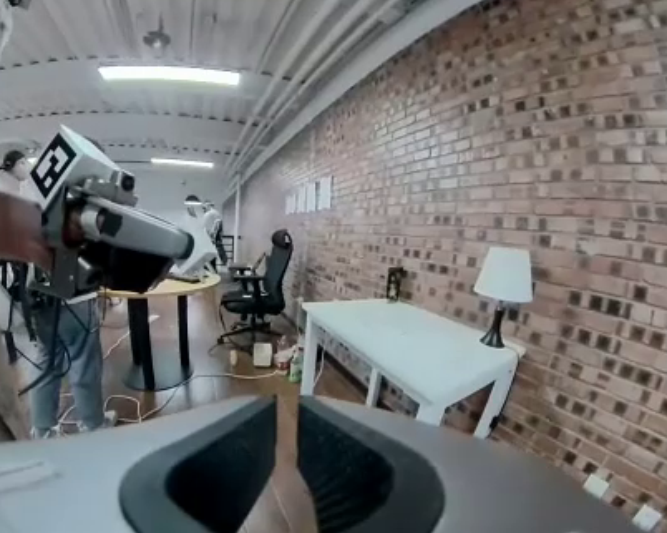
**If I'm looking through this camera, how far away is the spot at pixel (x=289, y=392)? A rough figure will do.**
1.6 m.

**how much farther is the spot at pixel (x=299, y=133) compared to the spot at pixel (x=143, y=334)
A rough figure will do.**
1.5 m.

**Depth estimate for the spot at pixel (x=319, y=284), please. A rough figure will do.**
2.3 m.

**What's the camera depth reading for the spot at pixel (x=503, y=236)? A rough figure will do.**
1.0 m.

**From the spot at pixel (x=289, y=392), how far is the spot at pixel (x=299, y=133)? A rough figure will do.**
2.7 m.

